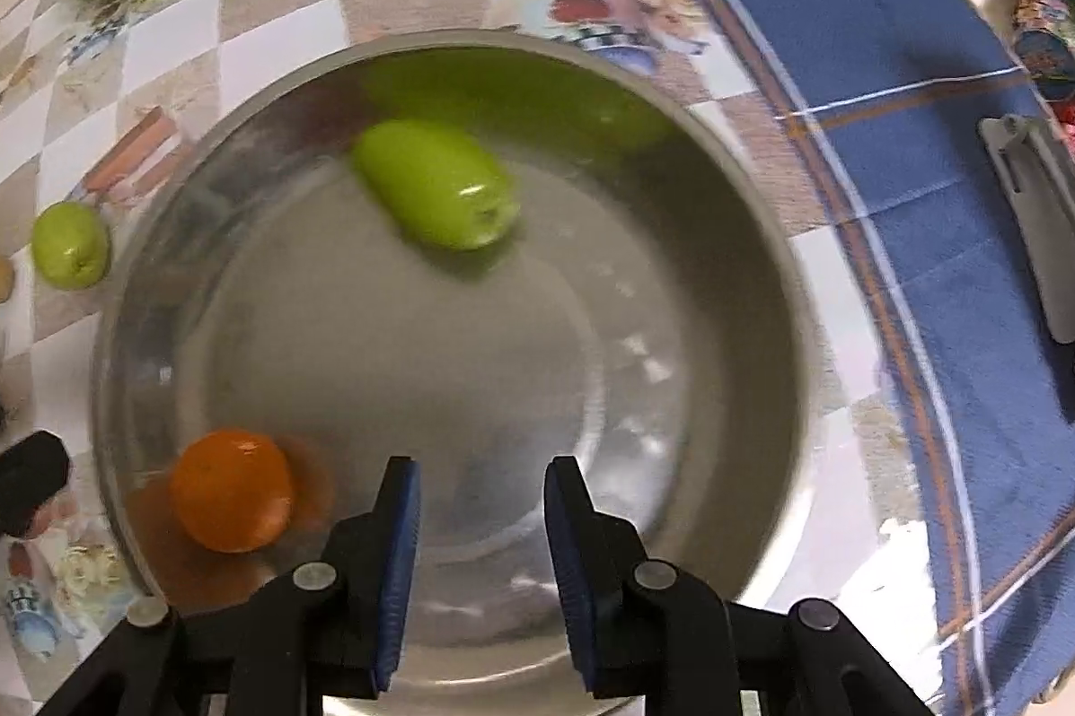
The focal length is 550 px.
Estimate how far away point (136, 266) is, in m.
0.173
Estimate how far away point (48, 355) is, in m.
0.210
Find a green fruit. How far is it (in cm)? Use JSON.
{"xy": [431, 175], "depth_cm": 16.2}
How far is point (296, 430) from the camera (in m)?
0.183
